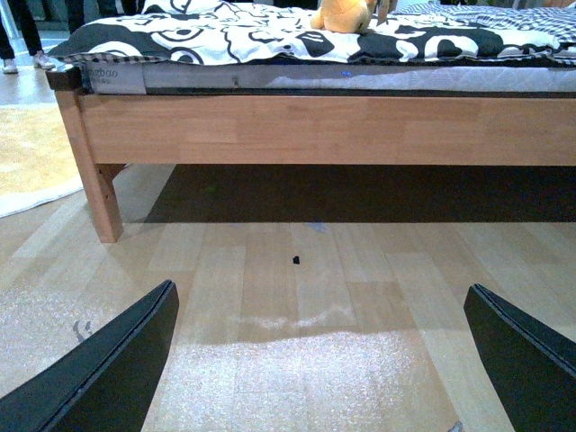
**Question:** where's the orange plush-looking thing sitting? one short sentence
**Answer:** it's sitting on top of the bed.

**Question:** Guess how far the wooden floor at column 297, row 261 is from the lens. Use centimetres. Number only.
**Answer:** 94.5

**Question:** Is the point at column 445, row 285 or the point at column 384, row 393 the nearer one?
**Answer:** point at column 384, row 393

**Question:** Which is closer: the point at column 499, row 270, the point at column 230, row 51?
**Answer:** point at column 230, row 51

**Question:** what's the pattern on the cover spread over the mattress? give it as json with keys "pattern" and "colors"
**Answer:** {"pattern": "bold swirls and curvy shapes", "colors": ["black", "white"]}

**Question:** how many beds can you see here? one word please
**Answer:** one

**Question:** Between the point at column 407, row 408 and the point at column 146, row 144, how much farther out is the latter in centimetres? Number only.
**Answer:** 22.4

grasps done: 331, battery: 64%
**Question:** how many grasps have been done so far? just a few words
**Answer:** 331 grasps

